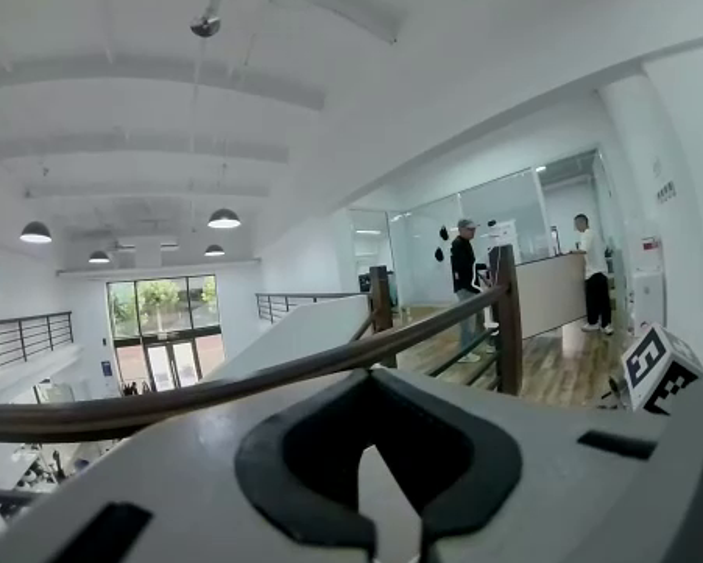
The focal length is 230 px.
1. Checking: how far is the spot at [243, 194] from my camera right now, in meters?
About 5.02 m.
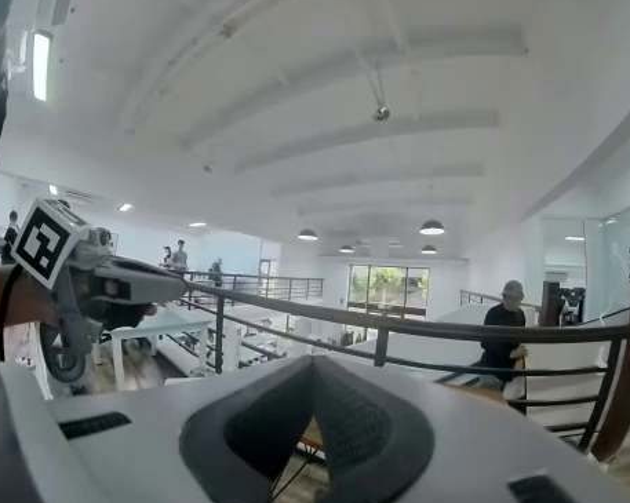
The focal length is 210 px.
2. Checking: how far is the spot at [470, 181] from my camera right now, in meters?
About 4.19 m.
